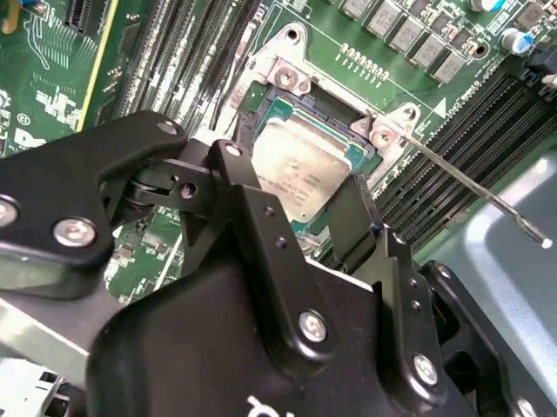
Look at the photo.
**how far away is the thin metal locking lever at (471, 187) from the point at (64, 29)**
152 mm

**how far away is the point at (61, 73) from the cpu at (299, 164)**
102 mm

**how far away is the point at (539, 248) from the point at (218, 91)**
145 mm

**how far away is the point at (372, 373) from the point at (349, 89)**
103 mm

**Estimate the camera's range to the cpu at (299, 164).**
146 mm

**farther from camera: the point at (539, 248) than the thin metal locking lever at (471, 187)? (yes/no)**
yes

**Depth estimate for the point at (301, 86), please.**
134 mm

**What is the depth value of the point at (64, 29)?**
126 mm

